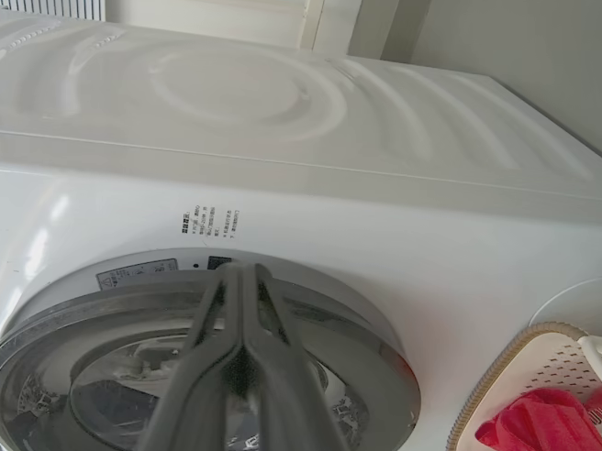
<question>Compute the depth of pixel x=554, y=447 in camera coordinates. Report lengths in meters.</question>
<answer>0.469 meters</answer>
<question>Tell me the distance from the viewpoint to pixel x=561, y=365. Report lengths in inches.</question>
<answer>20.4 inches</answer>
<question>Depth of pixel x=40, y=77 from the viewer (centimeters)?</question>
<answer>46.9 centimeters</answer>
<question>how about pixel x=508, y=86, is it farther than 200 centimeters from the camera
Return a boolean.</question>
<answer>False</answer>
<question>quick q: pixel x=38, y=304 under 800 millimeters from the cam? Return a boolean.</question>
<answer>True</answer>
